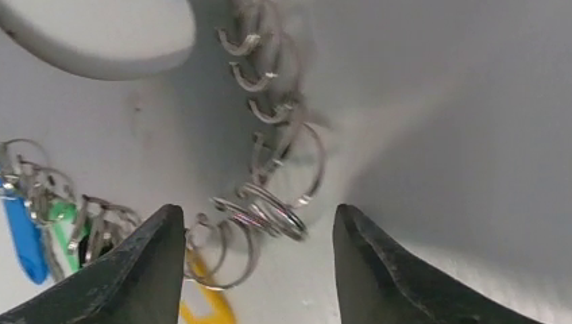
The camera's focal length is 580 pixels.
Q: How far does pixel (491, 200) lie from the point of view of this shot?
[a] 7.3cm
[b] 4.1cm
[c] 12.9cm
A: c
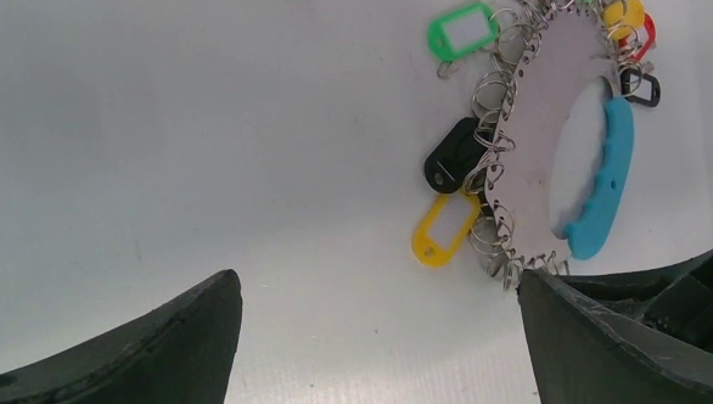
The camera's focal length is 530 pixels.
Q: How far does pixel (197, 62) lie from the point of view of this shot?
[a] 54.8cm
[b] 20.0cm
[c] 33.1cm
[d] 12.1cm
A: b
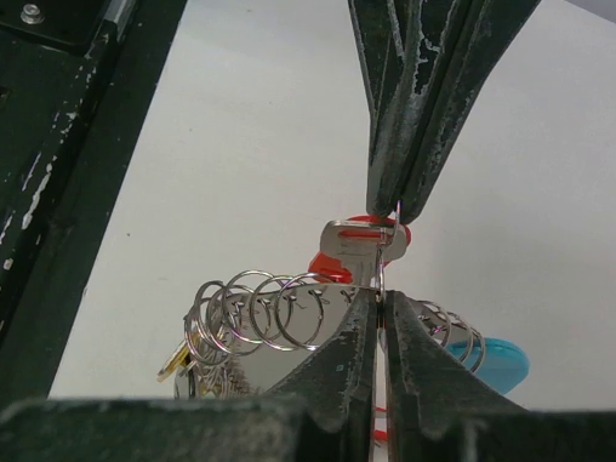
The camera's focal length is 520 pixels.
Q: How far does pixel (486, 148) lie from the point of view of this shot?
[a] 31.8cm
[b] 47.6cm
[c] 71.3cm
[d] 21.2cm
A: b
